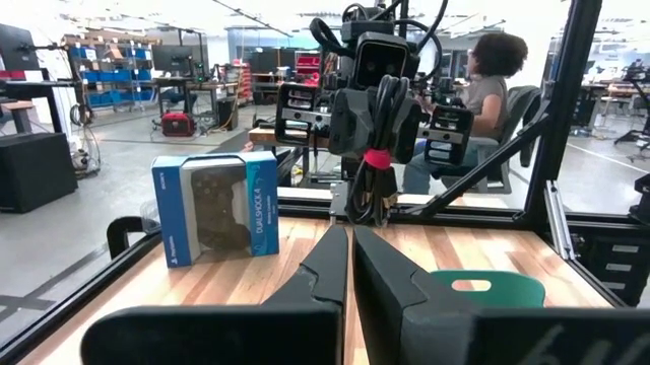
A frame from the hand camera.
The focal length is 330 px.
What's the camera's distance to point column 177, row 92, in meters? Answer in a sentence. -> That's 4.79m.
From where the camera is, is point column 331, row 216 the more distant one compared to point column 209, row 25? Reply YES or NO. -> NO
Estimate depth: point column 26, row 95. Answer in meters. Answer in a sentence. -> The depth is 3.01m.
